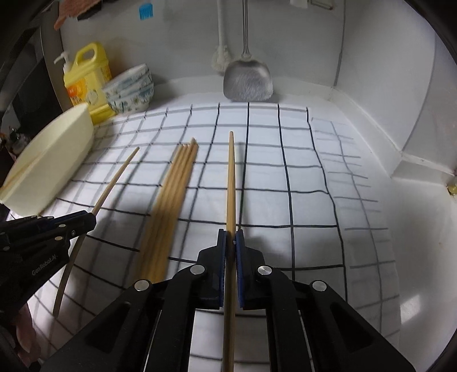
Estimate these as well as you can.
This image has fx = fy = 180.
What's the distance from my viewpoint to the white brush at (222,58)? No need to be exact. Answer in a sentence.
The white brush at (222,58) sits 29 centimetres from the camera.
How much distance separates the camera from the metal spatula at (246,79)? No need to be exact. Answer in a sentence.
From where the picture was taken, the metal spatula at (246,79) is about 27 centimetres away.
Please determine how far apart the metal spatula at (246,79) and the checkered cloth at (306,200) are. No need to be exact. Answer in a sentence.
From the metal spatula at (246,79) to the checkered cloth at (306,200) it is 24 centimetres.
